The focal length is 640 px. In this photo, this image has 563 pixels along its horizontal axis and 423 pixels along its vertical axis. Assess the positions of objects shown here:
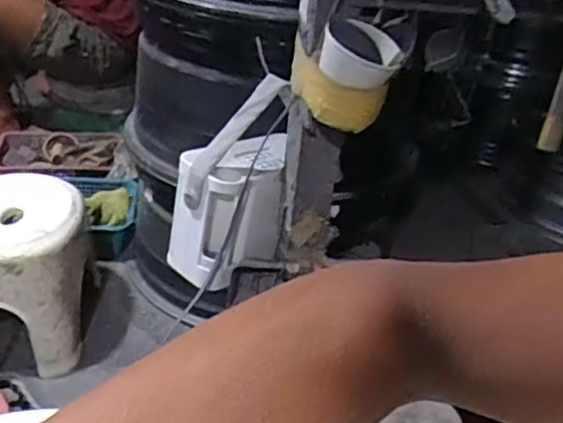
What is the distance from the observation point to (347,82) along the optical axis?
60.7 cm

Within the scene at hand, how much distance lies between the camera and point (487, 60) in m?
1.427

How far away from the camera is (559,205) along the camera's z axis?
1286mm

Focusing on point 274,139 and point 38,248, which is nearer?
point 274,139

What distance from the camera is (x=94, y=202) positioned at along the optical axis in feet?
4.070

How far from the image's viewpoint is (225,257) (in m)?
0.793

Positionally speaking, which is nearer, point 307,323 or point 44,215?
point 307,323

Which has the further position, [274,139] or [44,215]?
[44,215]

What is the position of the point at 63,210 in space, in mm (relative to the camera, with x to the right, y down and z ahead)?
(-346, -2, 1006)

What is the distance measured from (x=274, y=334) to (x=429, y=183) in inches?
44.84

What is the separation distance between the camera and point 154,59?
99.5cm

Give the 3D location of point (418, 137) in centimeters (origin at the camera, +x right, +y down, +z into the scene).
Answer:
(27.3, -14.7, 126.2)

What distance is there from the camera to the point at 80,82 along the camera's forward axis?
153.9 cm

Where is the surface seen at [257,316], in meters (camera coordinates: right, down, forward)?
(-0.009, 0.041, 0.246)

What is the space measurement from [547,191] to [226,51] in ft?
2.449

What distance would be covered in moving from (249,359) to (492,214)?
1.177m

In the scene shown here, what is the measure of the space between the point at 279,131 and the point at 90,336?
561 millimetres

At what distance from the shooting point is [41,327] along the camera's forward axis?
97.3 cm

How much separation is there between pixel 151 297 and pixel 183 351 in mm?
980

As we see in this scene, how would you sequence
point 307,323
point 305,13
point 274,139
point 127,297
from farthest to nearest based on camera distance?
point 127,297 → point 274,139 → point 305,13 → point 307,323

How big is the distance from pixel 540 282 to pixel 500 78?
1.324m

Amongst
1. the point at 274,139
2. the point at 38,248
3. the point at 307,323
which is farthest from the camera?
the point at 38,248

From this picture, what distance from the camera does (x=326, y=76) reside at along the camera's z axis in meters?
0.620
